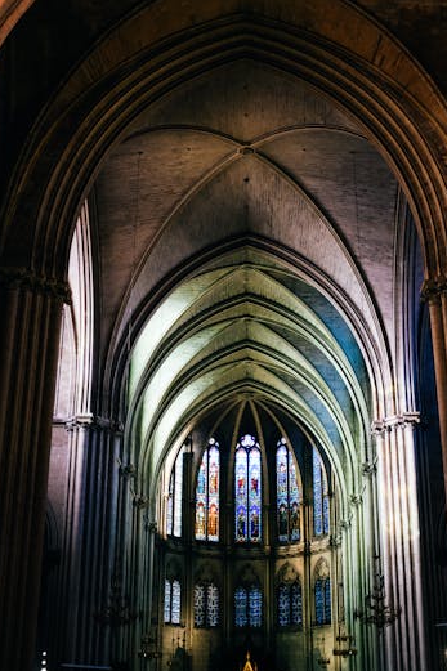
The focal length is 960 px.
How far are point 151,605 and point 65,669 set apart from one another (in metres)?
15.9

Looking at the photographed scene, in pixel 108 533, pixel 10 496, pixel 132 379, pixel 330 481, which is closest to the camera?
pixel 10 496

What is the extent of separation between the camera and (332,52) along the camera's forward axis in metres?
18.1

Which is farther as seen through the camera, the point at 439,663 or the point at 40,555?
the point at 439,663

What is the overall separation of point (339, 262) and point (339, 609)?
54.5 feet

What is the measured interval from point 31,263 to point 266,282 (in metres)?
13.4

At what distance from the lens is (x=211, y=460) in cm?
4184

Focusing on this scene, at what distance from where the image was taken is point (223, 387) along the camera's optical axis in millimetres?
37342

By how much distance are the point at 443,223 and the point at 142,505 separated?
18.0 m

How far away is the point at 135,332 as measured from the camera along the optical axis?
24.5 m

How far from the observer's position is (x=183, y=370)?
33.1m

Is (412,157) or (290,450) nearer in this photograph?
(412,157)

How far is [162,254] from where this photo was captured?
2484 centimetres

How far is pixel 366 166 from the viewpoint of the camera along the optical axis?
2222 centimetres

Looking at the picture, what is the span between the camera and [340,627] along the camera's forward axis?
35.6 metres

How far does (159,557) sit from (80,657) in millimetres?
17099

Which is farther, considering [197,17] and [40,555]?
[197,17]

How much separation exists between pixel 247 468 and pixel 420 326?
19.7m

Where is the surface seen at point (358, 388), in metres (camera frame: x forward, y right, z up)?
(28.47, 4.01, -1.56)

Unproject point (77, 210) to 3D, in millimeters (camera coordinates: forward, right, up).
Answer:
(17301, -2623, 2253)

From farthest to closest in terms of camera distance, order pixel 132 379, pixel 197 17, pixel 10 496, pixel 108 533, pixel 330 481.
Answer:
pixel 330 481, pixel 132 379, pixel 108 533, pixel 197 17, pixel 10 496

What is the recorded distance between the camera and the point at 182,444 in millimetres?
38982

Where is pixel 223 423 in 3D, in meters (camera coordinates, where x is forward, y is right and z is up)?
(41.76, 0.00, -3.78)
